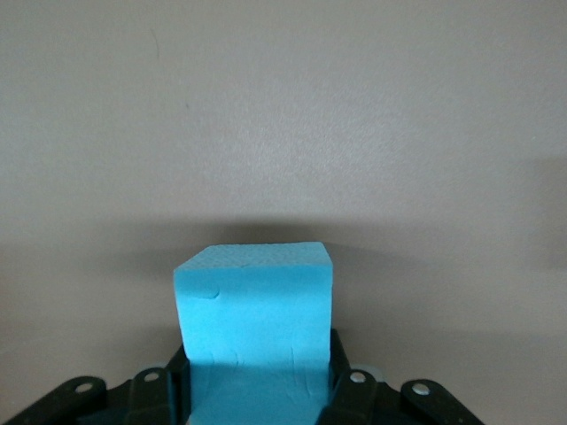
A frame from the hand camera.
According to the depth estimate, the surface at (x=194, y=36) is 6.9 inches from the camera.
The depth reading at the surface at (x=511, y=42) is 6.8 inches.
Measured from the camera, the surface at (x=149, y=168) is 7.1 inches away.
